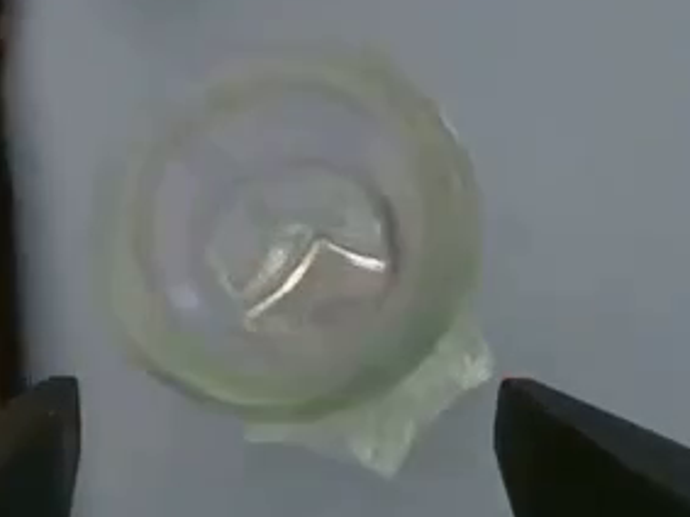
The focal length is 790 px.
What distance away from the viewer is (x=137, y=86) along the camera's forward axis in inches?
8.31

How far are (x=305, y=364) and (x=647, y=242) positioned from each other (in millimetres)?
84

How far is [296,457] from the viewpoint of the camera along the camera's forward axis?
0.191 metres

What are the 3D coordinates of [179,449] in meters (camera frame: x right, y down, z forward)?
(-0.042, 0.048, 0.193)

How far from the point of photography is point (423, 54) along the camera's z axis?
8.18 inches

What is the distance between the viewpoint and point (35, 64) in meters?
0.214

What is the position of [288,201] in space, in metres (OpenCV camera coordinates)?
(-0.015, -0.015, 0.202)

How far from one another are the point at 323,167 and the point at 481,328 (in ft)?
0.182

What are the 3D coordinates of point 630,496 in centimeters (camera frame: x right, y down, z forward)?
(2.7, 2.3, 8.2)

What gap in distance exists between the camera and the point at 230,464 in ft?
0.629

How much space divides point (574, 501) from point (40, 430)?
0.195 ft

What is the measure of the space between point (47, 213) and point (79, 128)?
0.025 m

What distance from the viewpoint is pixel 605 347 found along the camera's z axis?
0.629ft

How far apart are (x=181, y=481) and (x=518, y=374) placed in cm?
8.5

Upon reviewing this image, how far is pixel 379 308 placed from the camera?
196mm

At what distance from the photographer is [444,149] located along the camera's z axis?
0.663ft

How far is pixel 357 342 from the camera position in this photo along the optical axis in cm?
19.5

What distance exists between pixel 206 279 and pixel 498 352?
0.240 ft
